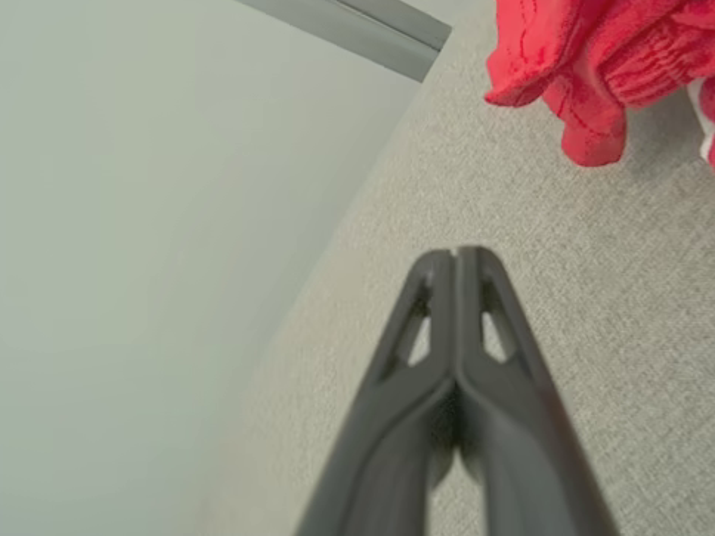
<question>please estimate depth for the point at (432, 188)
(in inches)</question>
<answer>The depth is 13.0 in.</answer>
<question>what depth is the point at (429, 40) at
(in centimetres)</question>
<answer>72.2 cm, roughly.</answer>
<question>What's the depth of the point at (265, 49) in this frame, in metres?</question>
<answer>It's 0.701 m away.</answer>
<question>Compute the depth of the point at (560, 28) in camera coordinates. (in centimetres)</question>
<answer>The camera is 15.3 cm from the point at (560, 28).</answer>
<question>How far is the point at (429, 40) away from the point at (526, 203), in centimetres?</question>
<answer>Approximately 51.6 cm.</answer>
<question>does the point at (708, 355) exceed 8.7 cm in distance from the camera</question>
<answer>Yes.</answer>
